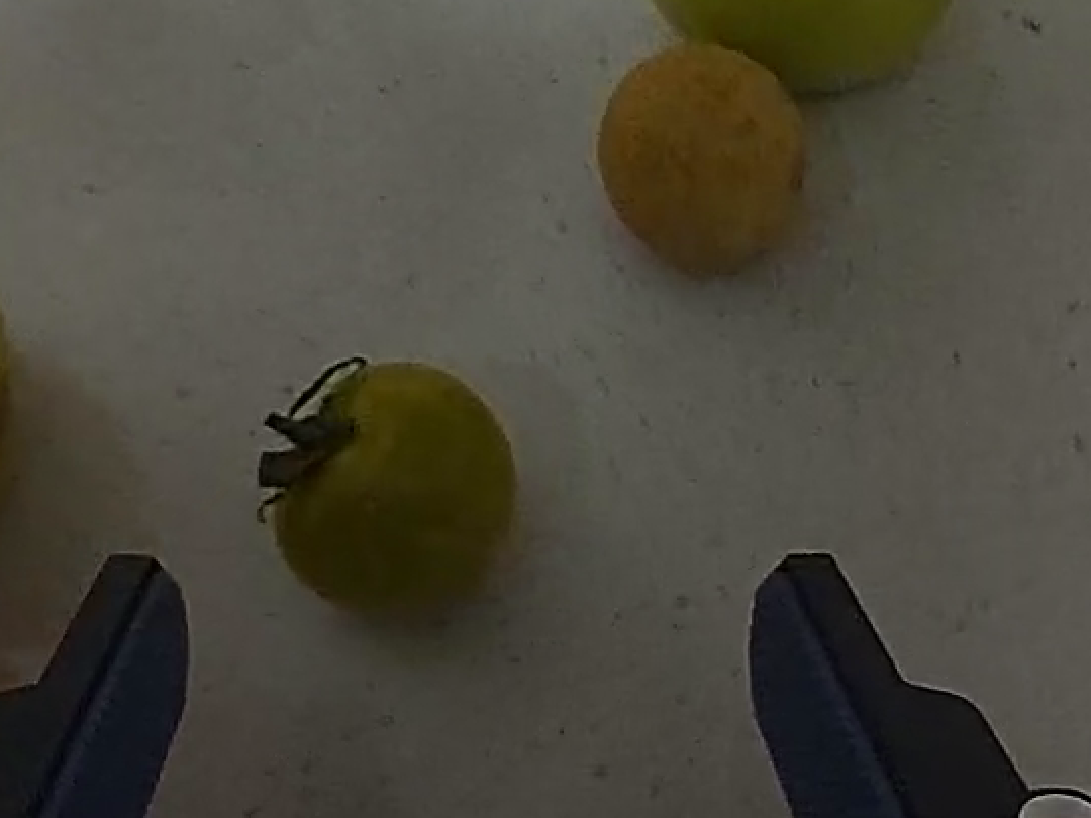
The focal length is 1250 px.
is the small brown fruit near (x=700, y=154) less than 16 mm across
(A) Yes (B) No

(B) No

To reach the green tomato near (x=397, y=514), does the small brown fruit near (x=700, y=154) need to go left or right, judging by the image?
(A) left (B) right

(A) left

For moving the small brown fruit near (x=700, y=154) to the green tomato near (x=397, y=514), state the direction in the image: up or down.
(A) up (B) down

(B) down

width of the green tomato near (x=397, y=514) more than 60 mm?
(A) No (B) Yes

(A) No

